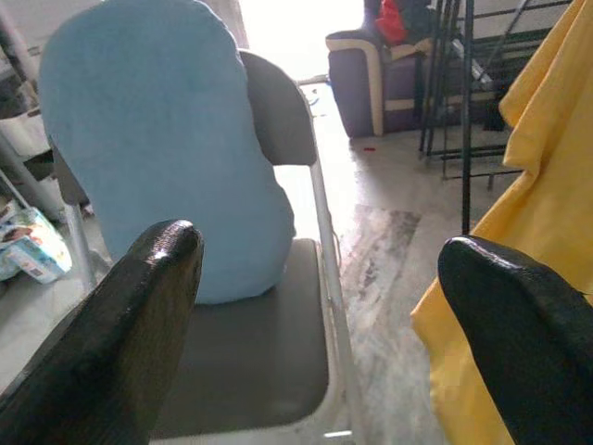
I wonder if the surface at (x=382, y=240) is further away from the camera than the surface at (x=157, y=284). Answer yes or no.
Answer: Yes
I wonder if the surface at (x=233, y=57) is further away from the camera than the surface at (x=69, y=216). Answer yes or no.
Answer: No
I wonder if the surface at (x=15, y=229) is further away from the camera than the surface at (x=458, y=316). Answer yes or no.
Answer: Yes
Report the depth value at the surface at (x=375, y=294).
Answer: 40 in
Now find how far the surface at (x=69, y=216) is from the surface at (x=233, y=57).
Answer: 14 in
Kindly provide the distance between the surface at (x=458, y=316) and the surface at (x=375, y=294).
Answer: 37 in
